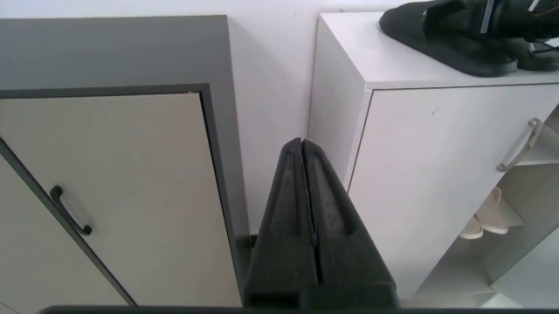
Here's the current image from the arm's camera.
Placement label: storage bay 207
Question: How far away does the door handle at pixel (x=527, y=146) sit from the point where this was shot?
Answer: Around 369 mm.

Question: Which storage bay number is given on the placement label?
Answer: Storage bay 207

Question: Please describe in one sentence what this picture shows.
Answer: A dark gripper points towards the space between a cabinet with a grey frame and a white cabinet with a partly open door, on top of which rests a black object.

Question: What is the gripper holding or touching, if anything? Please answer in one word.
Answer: Nothing

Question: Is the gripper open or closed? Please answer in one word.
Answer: Closed

